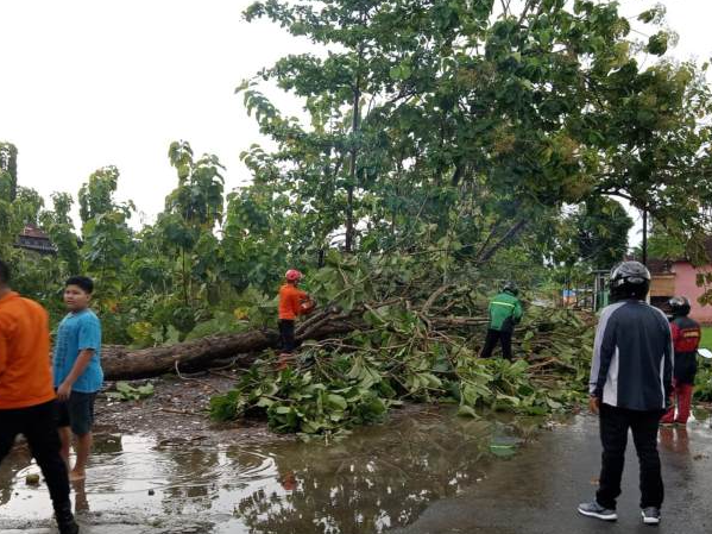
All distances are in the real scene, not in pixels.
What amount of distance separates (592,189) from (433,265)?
175 inches

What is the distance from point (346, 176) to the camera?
51.6 ft

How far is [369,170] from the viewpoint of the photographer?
15532 millimetres

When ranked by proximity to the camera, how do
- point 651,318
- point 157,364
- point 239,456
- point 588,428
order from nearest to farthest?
1. point 651,318
2. point 239,456
3. point 588,428
4. point 157,364

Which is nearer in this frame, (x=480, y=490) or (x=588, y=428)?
(x=480, y=490)

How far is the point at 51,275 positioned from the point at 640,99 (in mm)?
14611

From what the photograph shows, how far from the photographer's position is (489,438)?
8.20 meters

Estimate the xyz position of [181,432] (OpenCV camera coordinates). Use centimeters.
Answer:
(-190, 180, 845)

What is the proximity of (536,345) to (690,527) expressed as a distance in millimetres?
8400

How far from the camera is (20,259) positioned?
1903 centimetres

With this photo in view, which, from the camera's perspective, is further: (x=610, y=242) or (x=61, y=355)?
(x=610, y=242)

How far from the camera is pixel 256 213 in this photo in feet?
48.7

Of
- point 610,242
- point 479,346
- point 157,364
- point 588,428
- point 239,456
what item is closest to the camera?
point 239,456

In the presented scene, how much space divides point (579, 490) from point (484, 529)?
1.41 metres

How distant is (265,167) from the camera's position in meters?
17.4

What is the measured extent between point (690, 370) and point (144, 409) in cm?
653

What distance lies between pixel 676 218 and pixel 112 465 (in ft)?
44.7

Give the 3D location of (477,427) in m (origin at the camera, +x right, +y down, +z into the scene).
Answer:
(1.40, 1.85, 8.82)

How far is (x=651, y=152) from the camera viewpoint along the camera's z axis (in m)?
15.9

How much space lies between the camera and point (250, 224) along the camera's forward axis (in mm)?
14865

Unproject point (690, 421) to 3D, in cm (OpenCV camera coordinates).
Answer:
(413, 191, 938)

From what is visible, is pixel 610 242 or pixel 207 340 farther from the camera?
pixel 610 242

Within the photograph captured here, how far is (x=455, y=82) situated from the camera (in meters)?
14.4
